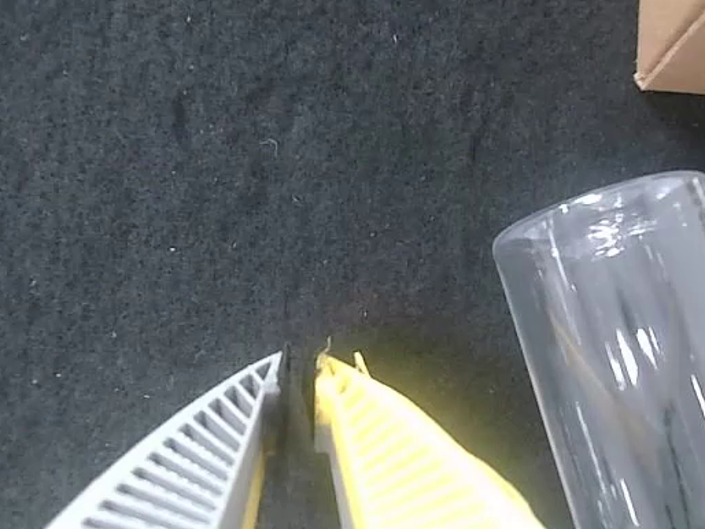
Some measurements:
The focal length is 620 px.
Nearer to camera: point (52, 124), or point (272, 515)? point (272, 515)
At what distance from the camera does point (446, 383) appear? 14.8 centimetres
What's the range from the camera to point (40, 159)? 16.8 centimetres
